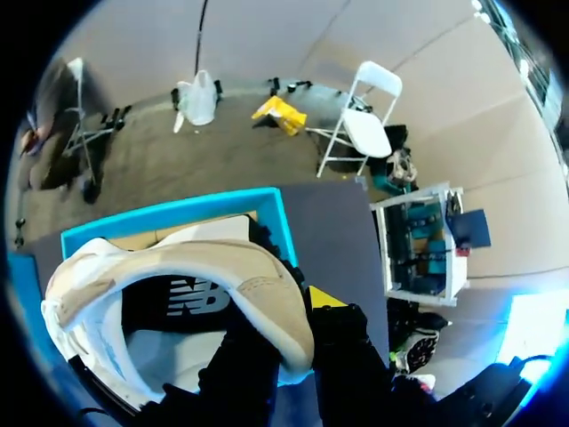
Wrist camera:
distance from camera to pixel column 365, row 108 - 1.69 metres
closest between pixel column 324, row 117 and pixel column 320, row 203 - pixel column 320, row 203
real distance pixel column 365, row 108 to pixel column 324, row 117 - 0.58 metres
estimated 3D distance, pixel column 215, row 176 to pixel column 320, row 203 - 0.88 metres
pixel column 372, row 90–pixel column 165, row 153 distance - 1.99 metres
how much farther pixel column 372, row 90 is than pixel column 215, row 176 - 0.45 metres
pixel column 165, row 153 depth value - 0.95 metres
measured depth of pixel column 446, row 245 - 0.90 metres
